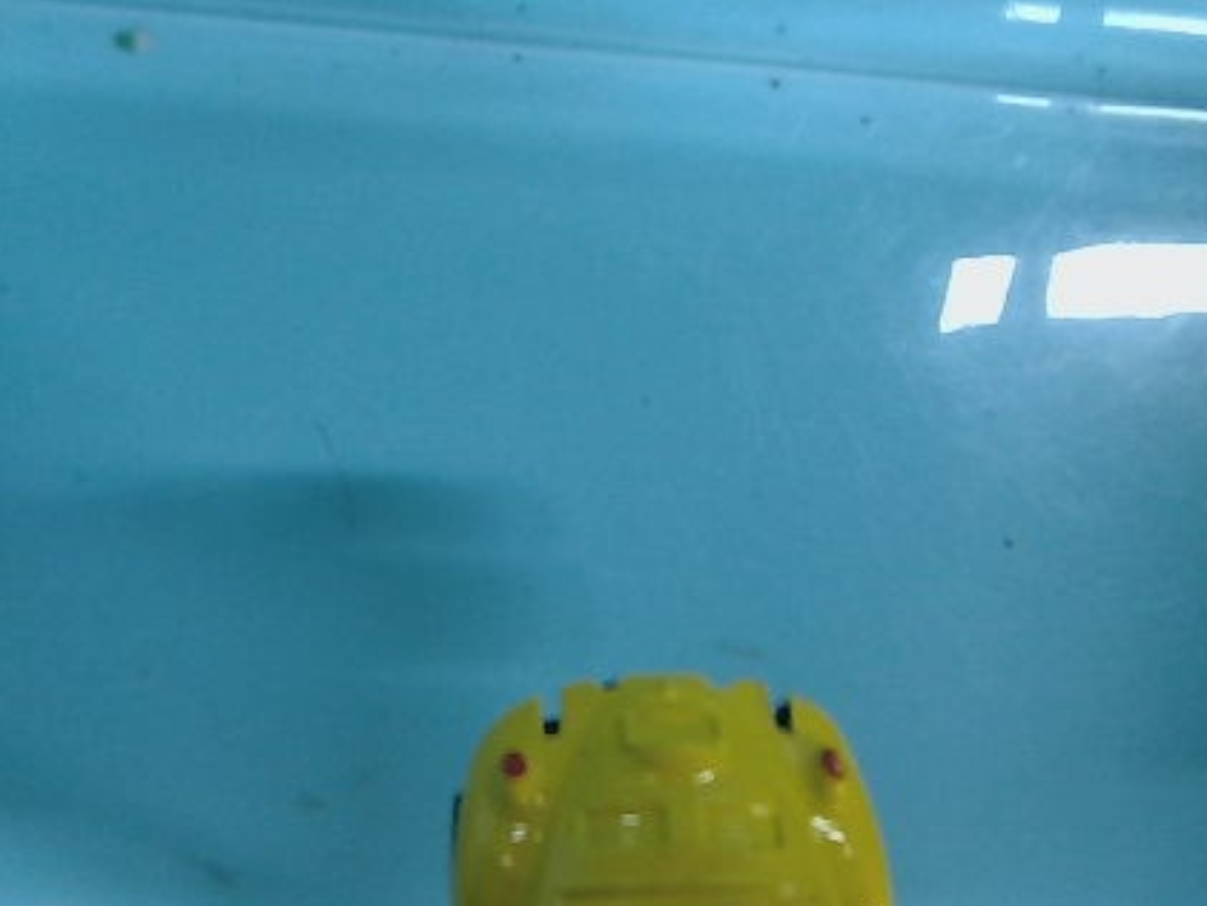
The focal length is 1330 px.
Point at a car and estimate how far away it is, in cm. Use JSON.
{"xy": [675, 901], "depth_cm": 11.6}
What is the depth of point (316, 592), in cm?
19.5
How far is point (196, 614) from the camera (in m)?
0.194
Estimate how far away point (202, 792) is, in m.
0.201
